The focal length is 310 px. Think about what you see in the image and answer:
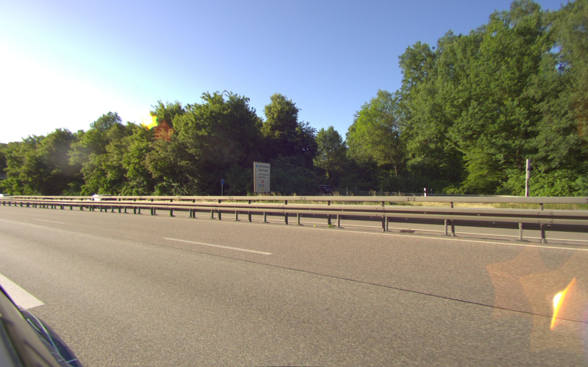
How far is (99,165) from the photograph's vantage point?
186 ft

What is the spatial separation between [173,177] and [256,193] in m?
16.4

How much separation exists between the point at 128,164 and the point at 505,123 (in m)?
49.1

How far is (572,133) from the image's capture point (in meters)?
24.2

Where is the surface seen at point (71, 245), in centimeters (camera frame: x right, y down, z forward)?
(-618, 173, 867)

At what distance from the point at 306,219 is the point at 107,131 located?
218 ft

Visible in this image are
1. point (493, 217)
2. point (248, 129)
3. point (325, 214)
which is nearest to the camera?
point (493, 217)

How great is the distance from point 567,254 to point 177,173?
138 ft

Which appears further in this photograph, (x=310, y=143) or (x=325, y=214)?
(x=310, y=143)

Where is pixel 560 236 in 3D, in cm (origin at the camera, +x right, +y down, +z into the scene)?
(884, 173, 997)

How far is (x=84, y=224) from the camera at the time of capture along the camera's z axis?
14.2 metres

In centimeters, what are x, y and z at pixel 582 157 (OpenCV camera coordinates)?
(2742, -232, 2862)

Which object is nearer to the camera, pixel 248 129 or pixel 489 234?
pixel 489 234

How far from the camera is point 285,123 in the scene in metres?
45.1

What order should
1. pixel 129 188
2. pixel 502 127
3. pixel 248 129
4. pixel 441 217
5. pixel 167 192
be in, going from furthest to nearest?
pixel 129 188, pixel 167 192, pixel 248 129, pixel 502 127, pixel 441 217

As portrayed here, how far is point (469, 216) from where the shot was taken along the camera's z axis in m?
8.19

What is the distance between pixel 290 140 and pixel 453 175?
22.8m

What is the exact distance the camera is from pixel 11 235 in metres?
11.3

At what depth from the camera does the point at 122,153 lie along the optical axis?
178ft

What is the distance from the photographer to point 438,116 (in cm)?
3545

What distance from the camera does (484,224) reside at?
976cm

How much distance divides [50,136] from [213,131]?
177ft

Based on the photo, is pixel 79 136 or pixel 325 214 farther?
pixel 79 136
